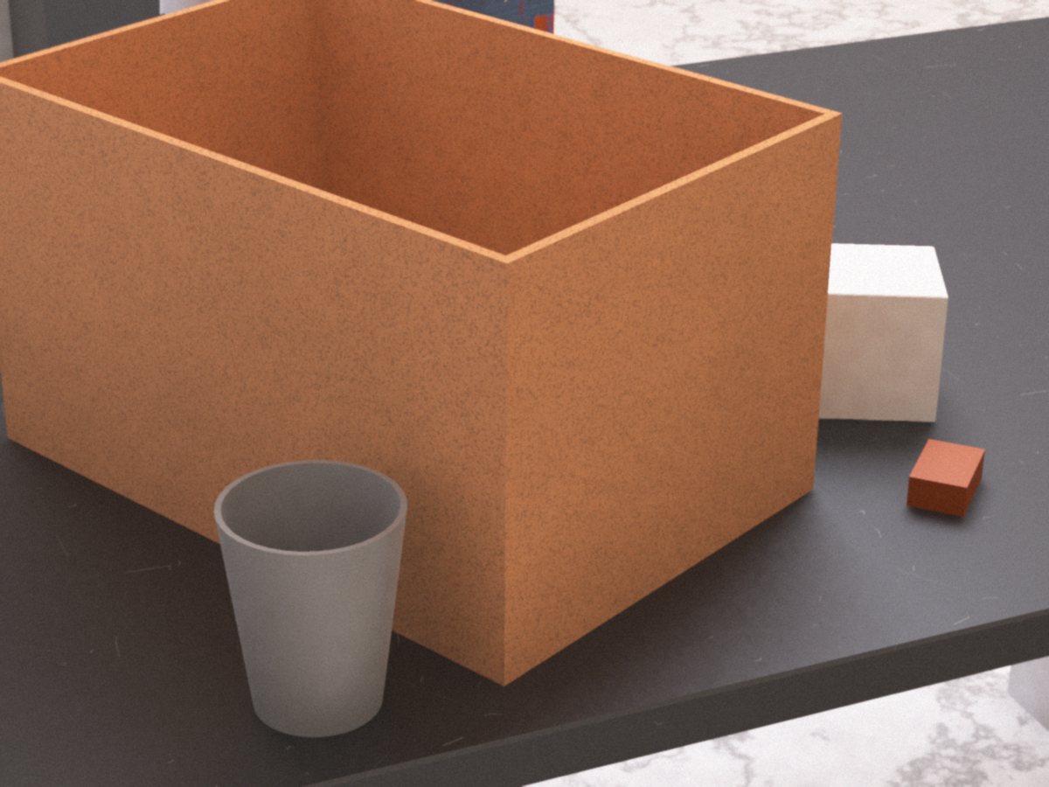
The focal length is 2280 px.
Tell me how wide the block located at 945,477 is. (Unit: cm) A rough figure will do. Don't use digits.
Four centimetres.

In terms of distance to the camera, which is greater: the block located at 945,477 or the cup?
The block.

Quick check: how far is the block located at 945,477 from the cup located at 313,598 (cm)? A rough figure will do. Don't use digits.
Forty centimetres.

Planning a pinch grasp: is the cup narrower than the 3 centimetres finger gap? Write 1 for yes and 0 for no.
0

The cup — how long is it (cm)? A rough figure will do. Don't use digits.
Thirteen centimetres.

